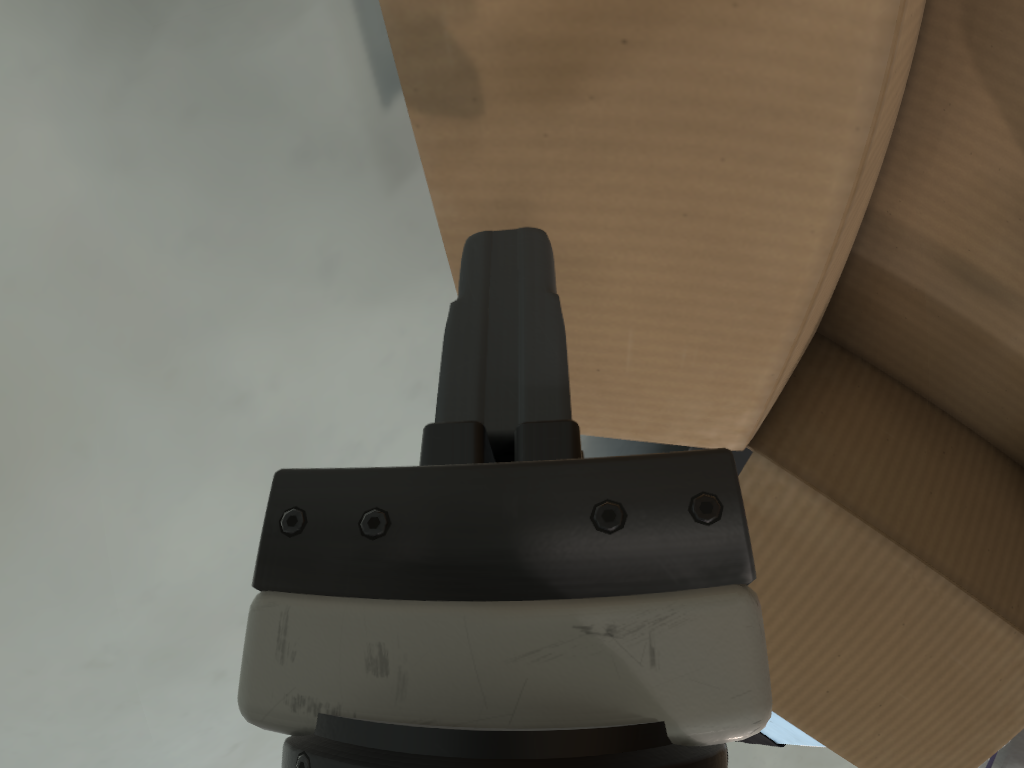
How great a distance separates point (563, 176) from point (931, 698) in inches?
12.89

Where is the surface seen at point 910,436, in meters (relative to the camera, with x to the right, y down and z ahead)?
(0.225, 0.030, 0.240)

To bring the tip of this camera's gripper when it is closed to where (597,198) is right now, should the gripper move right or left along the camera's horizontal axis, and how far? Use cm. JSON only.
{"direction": "right", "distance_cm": 2.6}

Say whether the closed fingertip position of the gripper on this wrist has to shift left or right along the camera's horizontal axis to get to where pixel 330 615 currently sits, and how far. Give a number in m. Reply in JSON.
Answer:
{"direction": "left", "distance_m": 0.023}

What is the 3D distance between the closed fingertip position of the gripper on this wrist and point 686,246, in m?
0.067

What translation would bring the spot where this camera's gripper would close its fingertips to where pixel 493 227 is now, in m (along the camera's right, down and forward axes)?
(-0.006, -0.021, 0.044)

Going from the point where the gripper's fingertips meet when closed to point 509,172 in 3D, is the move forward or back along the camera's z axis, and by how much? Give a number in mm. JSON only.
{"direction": "forward", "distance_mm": 25}

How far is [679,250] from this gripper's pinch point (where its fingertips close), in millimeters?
66

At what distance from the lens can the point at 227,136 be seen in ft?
0.810

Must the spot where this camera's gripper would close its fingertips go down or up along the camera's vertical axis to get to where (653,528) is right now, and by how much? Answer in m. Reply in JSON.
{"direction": "down", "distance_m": 0.050}

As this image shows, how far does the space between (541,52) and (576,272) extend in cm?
7.9

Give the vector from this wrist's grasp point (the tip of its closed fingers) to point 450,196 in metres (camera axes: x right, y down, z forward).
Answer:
(-0.019, -0.029, 0.037)

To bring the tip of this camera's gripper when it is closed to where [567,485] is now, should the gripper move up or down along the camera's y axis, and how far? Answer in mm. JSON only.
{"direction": "down", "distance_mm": 45}

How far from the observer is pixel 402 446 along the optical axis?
54.0 centimetres

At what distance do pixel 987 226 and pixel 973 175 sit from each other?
26 millimetres

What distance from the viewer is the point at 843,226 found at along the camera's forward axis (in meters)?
0.142

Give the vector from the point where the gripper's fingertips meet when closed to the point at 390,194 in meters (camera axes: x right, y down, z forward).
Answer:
(-0.088, -0.107, 0.236)

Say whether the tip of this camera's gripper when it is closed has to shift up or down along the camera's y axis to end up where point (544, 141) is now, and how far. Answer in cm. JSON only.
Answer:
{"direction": "up", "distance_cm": 3.8}

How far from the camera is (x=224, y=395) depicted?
338 millimetres

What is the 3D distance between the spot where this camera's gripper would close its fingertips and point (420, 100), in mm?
56
